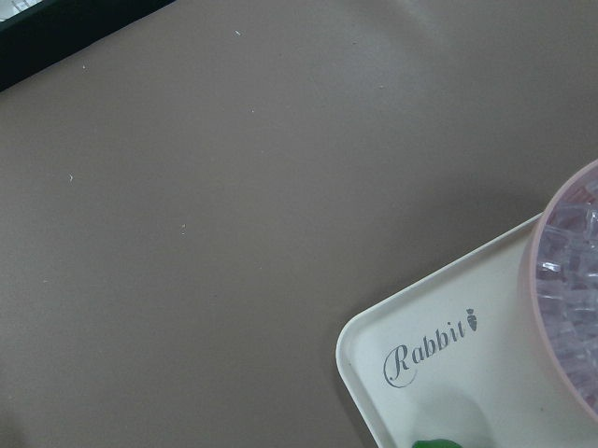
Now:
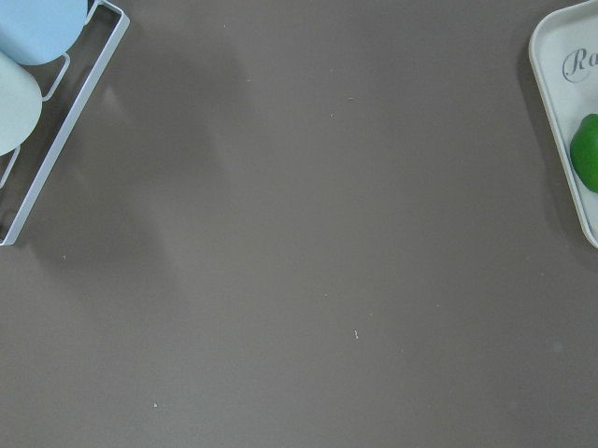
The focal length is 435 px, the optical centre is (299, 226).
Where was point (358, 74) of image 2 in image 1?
[156, 423]
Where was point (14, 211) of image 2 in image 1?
out of view
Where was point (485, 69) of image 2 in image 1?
[297, 390]
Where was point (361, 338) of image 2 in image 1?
out of view
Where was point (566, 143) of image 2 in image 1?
out of view
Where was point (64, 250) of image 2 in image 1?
out of view
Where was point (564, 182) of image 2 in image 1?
out of view
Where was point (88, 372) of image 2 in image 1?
out of view
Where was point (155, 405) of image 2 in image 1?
out of view
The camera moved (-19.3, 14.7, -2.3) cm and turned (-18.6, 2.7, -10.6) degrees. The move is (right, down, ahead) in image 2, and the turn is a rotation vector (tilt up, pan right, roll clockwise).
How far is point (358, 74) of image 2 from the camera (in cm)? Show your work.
Match in image 1: (156, 423)
Lens distortion: small
With the camera's turn undone = (156, 423) rotated by (18.6, -2.7, 10.6) degrees = (125, 244)
Shift in x = 125 - 358 = -233 px
Pixels from centre = 125 - 299 = -174 px
Depth = (focal length * move right - pixels from centre * move ahead) / shift = (435 * (-19.3) - (-174) * (-2.3)) / (-233) = (-8395.5 - 400.2) / (-233) = -8795.7 / (-233) = 37.7 cm
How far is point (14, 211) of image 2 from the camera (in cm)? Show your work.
Match in image 1: out of view, so can't triangulate
Depth ≈ 37.4 cm
